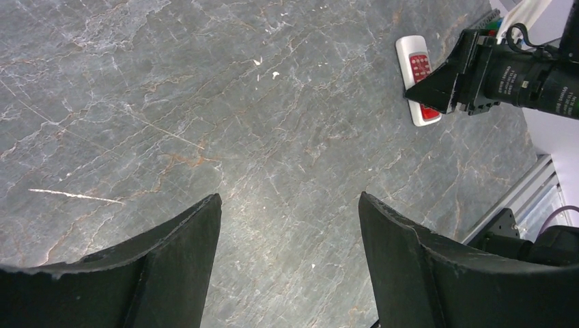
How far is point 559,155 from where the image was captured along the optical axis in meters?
0.622

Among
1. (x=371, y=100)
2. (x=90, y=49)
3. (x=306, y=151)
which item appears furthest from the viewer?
(x=371, y=100)

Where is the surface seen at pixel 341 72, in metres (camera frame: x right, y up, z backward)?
(0.063, 0.122, -0.391)

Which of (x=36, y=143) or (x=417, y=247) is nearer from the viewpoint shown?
(x=417, y=247)

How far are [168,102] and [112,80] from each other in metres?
0.051

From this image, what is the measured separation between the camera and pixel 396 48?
0.438 metres

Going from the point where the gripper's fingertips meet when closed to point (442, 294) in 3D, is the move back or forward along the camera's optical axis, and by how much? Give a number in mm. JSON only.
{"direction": "back", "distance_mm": 74}

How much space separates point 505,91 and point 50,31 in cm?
45.9

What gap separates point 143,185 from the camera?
0.278 metres

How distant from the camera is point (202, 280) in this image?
125 millimetres

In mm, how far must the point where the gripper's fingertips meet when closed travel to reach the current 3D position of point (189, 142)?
187

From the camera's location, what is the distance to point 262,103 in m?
0.337

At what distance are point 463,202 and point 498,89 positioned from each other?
0.224 meters

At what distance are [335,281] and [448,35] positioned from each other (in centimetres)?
44.3

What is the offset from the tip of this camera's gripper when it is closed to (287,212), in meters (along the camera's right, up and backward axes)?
(-0.006, -0.037, -0.196)

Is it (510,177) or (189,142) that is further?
(510,177)

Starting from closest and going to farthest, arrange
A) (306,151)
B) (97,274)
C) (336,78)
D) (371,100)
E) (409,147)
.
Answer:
(97,274) → (306,151) → (336,78) → (371,100) → (409,147)

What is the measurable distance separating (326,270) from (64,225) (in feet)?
0.903

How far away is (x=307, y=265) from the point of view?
354 millimetres

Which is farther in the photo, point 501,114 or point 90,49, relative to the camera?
point 501,114

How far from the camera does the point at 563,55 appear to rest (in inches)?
11.07

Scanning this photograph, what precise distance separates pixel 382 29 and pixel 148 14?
0.312 m

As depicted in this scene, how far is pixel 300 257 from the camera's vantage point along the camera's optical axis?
0.350 m

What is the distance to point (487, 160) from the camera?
53.4 cm

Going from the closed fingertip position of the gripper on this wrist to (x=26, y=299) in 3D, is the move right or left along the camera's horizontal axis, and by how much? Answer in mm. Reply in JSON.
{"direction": "left", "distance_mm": 43}

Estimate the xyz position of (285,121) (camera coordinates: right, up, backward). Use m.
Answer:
(-0.010, 0.051, -0.350)

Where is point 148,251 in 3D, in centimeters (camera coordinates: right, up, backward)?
(-4.2, -2.5, -8.4)
